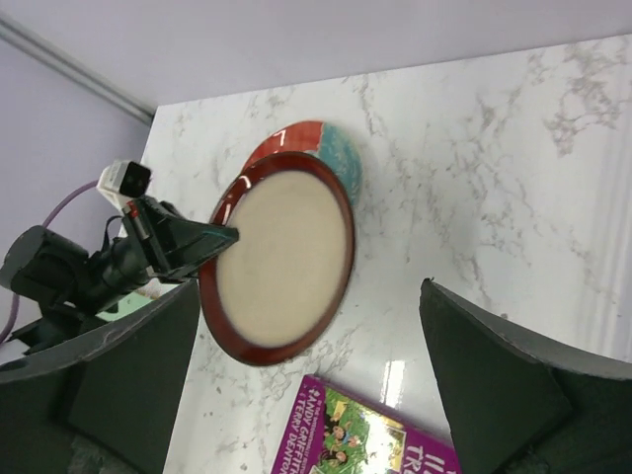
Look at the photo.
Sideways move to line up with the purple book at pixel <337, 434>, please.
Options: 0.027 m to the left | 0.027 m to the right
0.027 m to the right
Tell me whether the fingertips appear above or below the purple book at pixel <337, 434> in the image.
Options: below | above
above
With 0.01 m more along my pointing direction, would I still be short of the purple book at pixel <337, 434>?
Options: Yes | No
Yes
